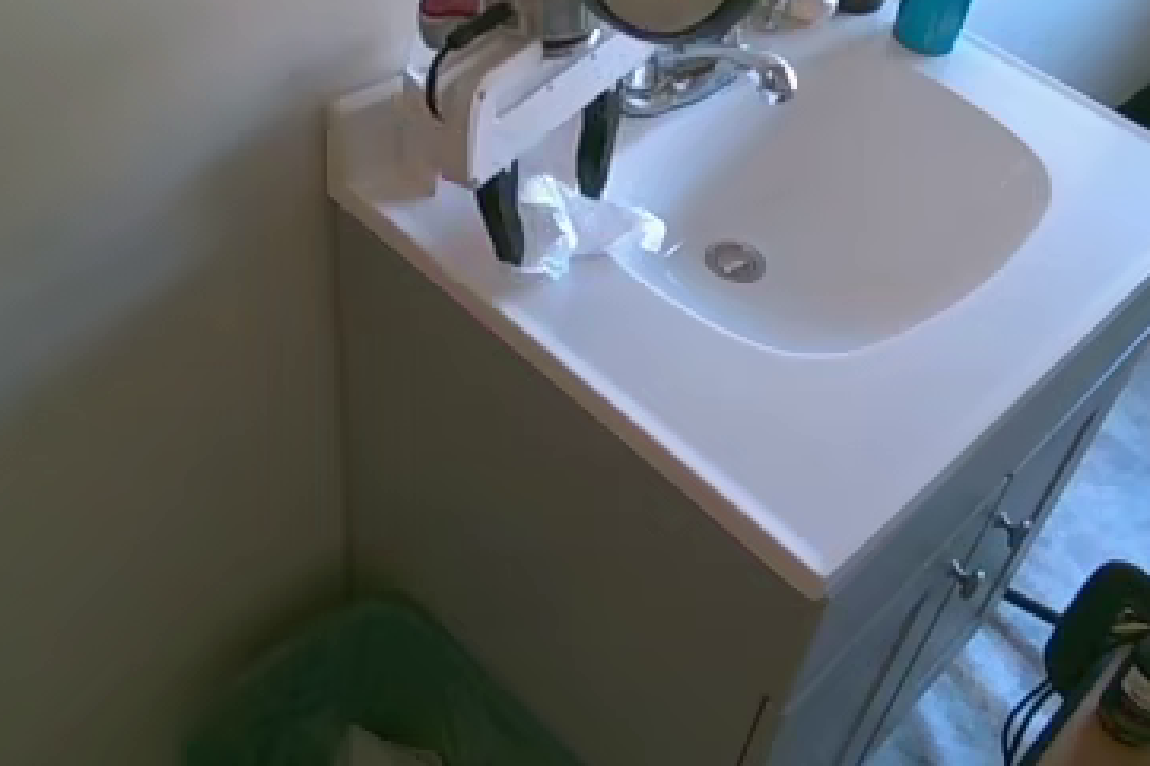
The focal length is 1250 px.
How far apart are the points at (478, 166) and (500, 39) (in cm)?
7.5
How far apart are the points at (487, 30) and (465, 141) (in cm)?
6.4
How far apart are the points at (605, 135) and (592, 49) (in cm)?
8.7
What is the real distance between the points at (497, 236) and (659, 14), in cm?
27.9
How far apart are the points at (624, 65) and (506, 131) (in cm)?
11.7
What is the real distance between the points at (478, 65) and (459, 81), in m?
0.014
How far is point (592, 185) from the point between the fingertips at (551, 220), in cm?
4.1
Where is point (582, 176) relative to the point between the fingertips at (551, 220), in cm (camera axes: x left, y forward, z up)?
-2.1, 1.6, 3.2
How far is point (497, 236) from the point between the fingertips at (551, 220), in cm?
5.3
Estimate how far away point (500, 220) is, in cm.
81.5
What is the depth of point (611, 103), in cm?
84.9
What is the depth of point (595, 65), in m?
0.797
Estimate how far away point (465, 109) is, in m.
0.706
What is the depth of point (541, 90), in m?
0.759
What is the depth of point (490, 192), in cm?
79.6
